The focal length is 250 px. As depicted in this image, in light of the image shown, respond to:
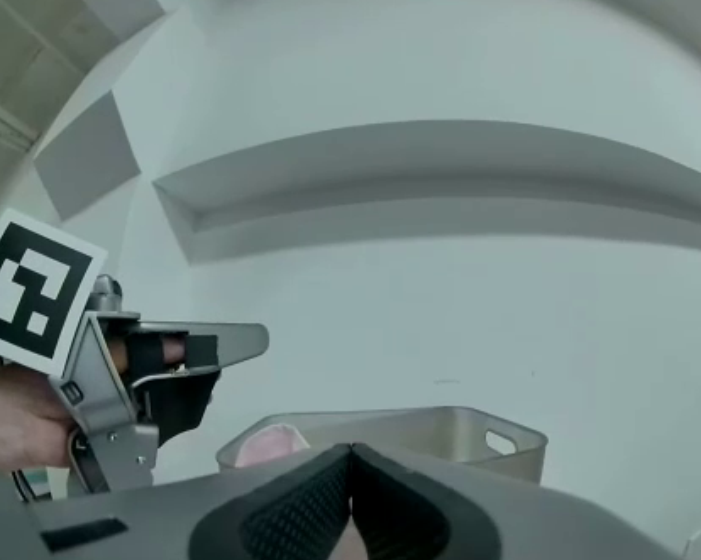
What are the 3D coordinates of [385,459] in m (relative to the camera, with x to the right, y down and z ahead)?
(0.013, 0.067, 0.081)

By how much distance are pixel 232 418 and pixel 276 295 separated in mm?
277

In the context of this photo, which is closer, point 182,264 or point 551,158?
point 551,158

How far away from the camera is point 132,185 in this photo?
0.449 m

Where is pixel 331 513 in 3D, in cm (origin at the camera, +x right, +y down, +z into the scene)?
(-0.8, 8.8, 7.3)

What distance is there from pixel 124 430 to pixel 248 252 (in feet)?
1.639

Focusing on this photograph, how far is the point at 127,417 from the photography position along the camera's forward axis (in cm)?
9.4

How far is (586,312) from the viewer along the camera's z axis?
419 mm

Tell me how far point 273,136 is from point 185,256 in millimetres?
353

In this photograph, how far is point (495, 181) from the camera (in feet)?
1.738

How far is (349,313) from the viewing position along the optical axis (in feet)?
1.600

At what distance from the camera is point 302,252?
0.542 m

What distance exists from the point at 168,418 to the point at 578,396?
642mm

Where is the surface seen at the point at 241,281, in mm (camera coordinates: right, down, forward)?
(-240, -1, 544)

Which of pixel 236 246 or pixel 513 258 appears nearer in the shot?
pixel 513 258

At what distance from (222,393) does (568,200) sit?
0.893 meters

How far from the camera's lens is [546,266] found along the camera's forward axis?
0.461m

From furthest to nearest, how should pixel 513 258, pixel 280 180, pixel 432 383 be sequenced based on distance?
pixel 280 180, pixel 513 258, pixel 432 383

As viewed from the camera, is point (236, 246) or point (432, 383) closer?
point (432, 383)

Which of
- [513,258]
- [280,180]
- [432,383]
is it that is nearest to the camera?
[432,383]

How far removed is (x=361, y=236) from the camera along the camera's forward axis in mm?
534

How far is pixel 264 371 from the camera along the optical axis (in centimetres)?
47.5

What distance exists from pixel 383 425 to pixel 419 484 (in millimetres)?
397
